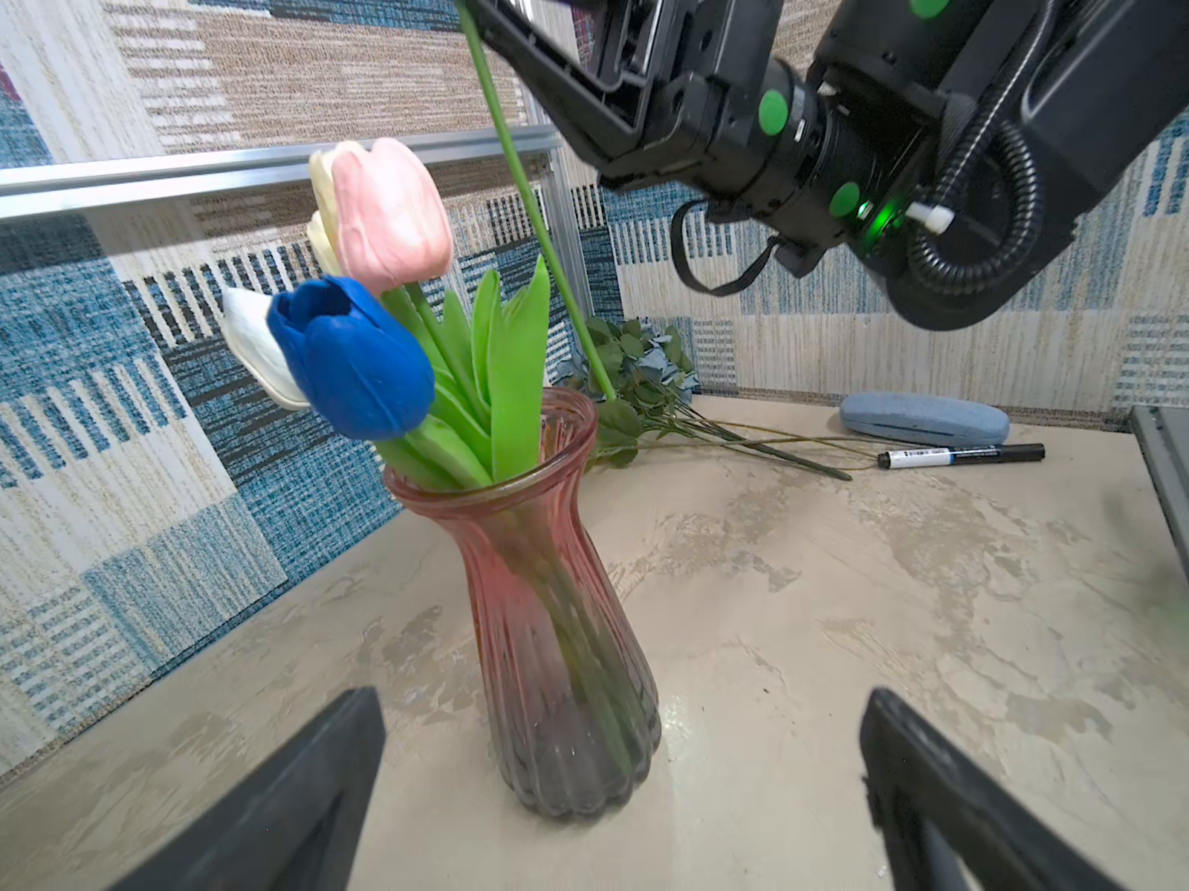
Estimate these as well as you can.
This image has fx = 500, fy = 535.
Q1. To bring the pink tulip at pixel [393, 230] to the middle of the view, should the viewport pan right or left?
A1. left

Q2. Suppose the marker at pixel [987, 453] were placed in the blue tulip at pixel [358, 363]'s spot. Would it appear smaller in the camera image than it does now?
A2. no

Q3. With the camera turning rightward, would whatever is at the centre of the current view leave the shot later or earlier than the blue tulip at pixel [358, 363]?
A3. later

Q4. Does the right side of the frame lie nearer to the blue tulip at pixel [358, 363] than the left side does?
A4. no

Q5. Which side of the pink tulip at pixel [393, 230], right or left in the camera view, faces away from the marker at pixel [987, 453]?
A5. left

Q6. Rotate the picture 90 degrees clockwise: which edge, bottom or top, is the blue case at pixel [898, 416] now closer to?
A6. bottom

